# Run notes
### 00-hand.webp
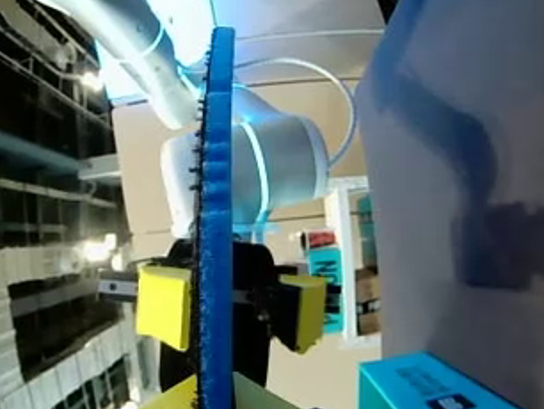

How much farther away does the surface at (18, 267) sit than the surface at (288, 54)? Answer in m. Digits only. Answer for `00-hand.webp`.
2.20
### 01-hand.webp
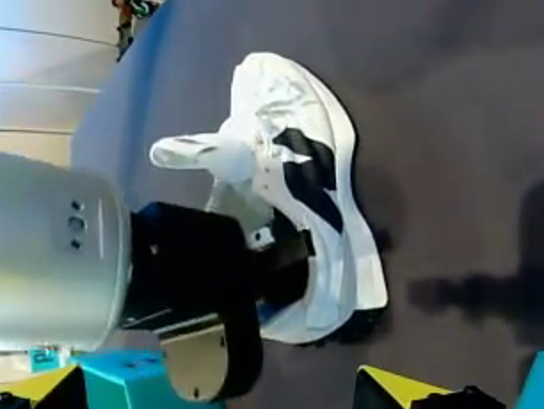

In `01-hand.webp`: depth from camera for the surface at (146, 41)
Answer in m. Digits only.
0.68
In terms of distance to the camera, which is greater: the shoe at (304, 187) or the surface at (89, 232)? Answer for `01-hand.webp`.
shoe at (304, 187)
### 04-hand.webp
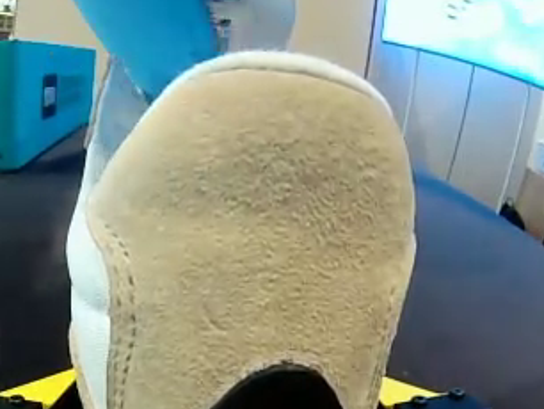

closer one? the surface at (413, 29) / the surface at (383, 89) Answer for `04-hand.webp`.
surface at (413, 29)
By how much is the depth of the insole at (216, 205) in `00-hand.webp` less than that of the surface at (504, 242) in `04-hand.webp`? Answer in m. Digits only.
0.31
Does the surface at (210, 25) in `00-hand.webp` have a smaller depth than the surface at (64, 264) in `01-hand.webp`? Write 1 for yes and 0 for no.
0
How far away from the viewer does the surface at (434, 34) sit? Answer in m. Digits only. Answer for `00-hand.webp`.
0.50
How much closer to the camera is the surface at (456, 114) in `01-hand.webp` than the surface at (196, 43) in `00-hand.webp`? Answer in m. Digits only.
1.54
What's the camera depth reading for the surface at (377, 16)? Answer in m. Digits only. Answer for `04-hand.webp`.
1.98
